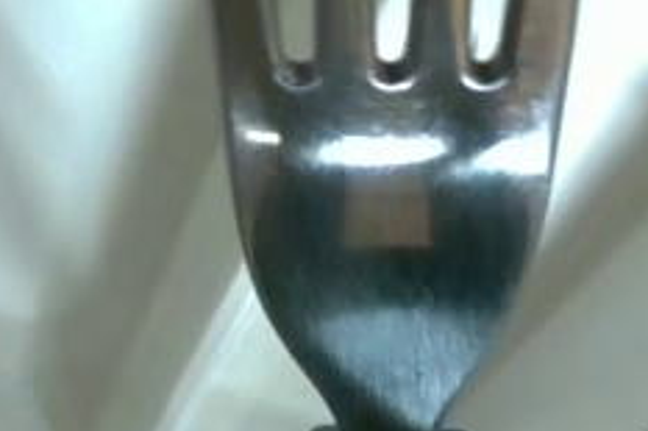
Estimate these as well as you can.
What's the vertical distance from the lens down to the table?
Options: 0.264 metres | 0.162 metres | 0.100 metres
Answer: 0.162 metres
